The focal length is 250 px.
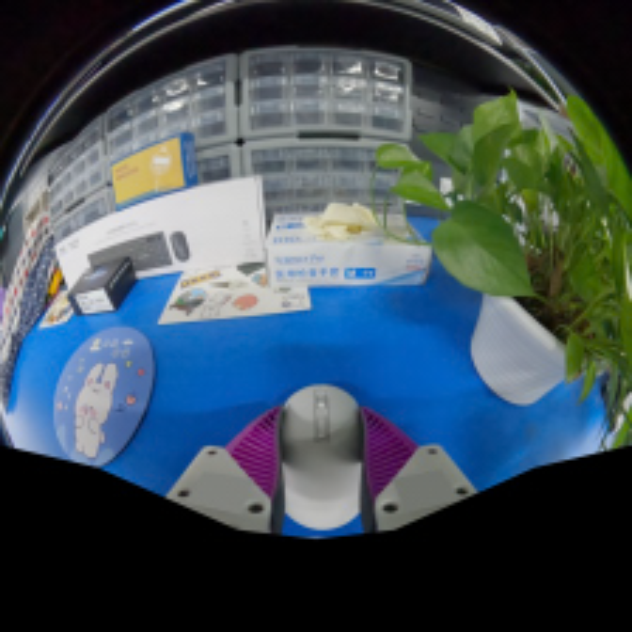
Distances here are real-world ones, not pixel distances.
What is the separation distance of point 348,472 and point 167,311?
11.96 inches

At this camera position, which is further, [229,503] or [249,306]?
[249,306]

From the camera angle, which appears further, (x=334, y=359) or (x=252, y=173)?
(x=252, y=173)

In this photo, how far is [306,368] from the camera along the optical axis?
236mm

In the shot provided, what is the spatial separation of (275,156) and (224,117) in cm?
11.5

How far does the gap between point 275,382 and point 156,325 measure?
0.624 feet

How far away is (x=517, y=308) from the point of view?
129mm

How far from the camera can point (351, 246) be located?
0.966ft

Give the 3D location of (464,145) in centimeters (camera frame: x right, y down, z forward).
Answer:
(13.0, -14.9, 14.6)

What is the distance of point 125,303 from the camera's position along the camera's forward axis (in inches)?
12.58

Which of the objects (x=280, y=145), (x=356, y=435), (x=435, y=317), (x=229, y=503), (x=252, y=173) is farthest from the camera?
(x=252, y=173)

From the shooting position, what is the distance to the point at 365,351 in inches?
9.90

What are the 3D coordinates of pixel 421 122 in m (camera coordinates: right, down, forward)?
(0.245, -0.448, 0.397)

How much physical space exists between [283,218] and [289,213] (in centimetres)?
5.8

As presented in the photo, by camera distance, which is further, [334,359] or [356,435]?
[334,359]

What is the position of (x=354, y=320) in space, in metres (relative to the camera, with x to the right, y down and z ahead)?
(0.044, 0.006, 0.287)

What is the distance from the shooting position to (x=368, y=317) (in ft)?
0.949

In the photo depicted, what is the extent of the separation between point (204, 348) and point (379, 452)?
0.220 metres

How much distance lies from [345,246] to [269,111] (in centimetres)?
25.3

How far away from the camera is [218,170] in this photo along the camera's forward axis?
0.327 metres

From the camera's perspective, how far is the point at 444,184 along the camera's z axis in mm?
504

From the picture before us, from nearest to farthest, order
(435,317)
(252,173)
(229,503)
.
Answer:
1. (229,503)
2. (435,317)
3. (252,173)

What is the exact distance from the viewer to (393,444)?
105 millimetres
